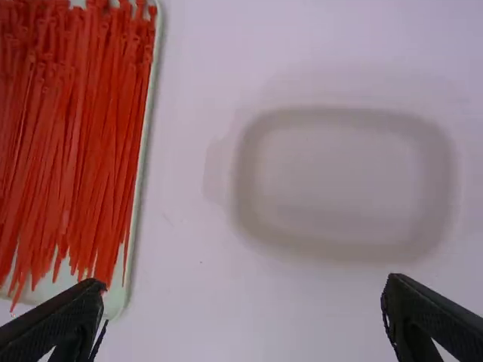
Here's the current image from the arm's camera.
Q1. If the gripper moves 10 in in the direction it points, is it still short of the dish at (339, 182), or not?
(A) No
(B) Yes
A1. (A) No

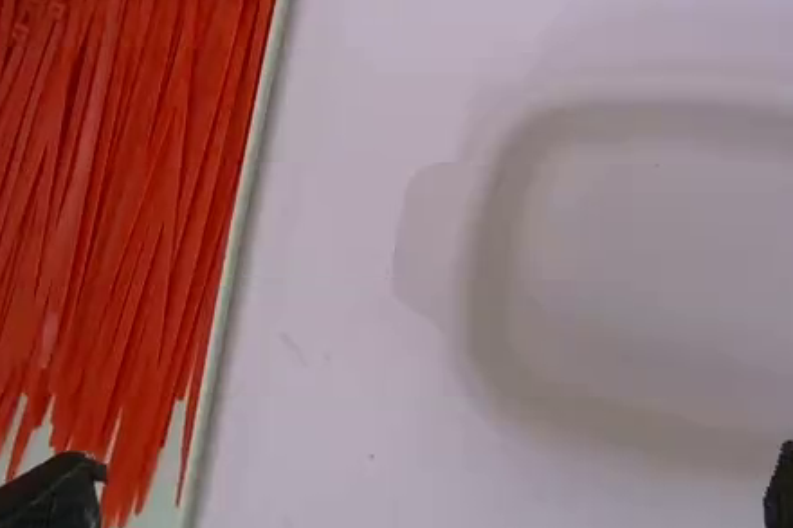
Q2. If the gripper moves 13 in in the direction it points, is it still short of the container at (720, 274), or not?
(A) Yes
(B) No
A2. (B) No

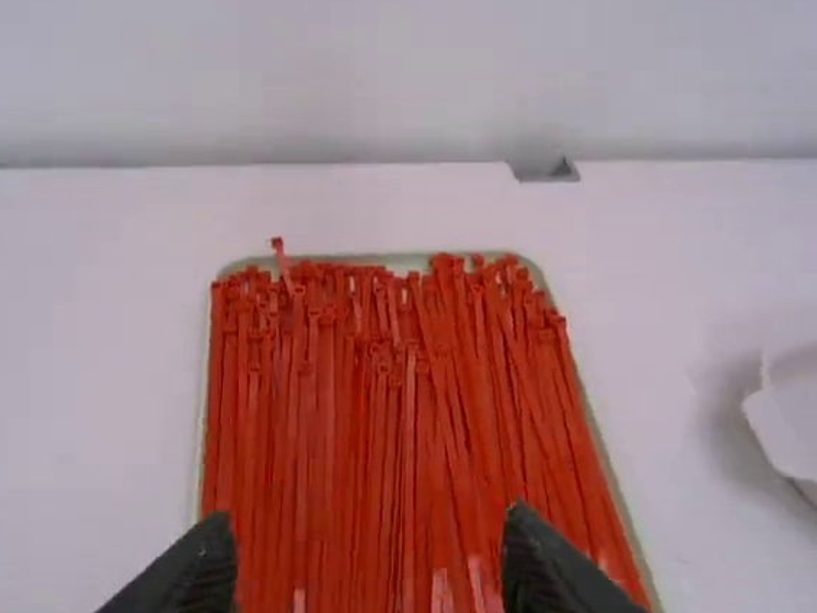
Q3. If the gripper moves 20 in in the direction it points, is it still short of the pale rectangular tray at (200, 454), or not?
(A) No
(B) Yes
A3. (A) No

